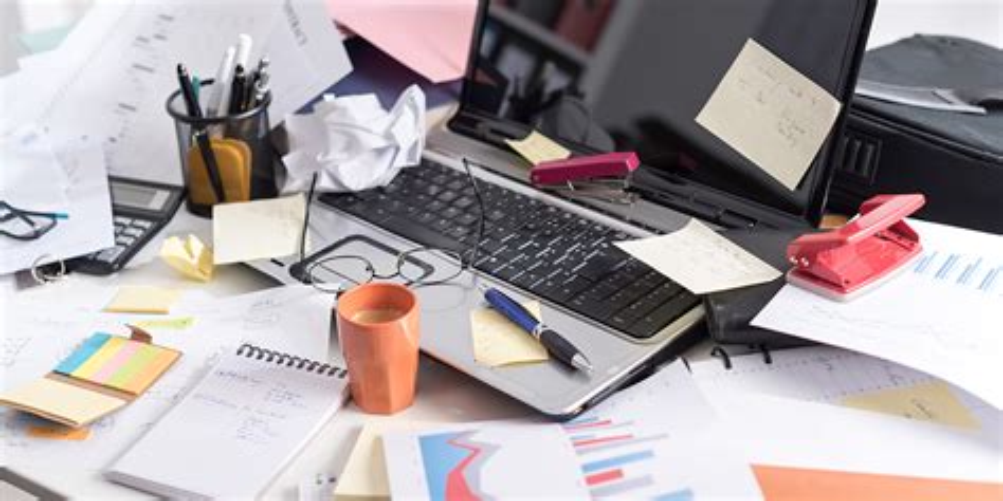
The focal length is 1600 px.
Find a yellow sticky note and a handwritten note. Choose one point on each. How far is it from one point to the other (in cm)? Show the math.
Yellow sticky note: at (771, 115), depth ≈ 112.4 cm
Handwritten note: at (701, 258), depth ≈ 107.8 cm
Gap in the image plane ≈ 11.5 cm
Depth gap = 112.4 - 107.8 = 4.6 cm
Straight-line distance = √(gap in the image plane² + depth gap²) = √(11.5² + 4.6²) = 12.4 cm
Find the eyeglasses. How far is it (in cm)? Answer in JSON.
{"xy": [400, 267], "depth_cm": 111.4}
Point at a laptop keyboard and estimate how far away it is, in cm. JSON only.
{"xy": [523, 246], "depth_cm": 113.1}
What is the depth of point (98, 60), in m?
1.310
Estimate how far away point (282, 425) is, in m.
0.974
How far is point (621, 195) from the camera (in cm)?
118.8
